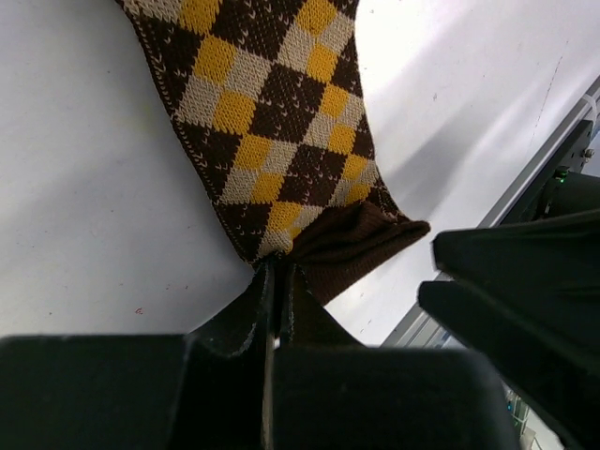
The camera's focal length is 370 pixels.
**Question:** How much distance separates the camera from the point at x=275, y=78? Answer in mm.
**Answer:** 116 mm

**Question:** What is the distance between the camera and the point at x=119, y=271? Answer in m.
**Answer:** 0.114 m

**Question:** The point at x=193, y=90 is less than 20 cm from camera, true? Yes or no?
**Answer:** Yes

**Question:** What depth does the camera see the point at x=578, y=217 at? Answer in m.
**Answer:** 0.126 m

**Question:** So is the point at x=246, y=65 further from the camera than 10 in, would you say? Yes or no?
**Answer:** No

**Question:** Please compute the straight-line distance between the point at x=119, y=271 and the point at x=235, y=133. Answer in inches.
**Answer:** 2.2 in

